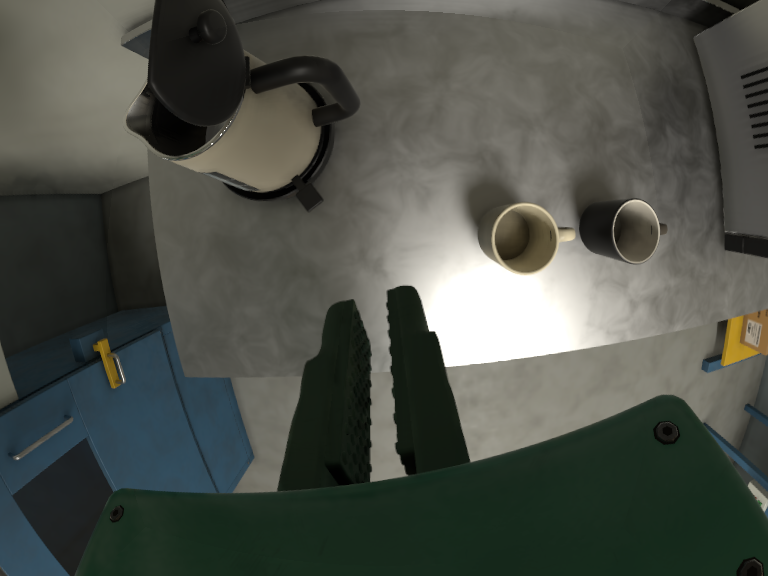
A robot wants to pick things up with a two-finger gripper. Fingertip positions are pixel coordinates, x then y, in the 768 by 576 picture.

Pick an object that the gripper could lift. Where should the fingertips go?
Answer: [[497, 267], [509, 201]]

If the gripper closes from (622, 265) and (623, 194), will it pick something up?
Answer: Yes

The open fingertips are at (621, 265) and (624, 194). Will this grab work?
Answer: Yes

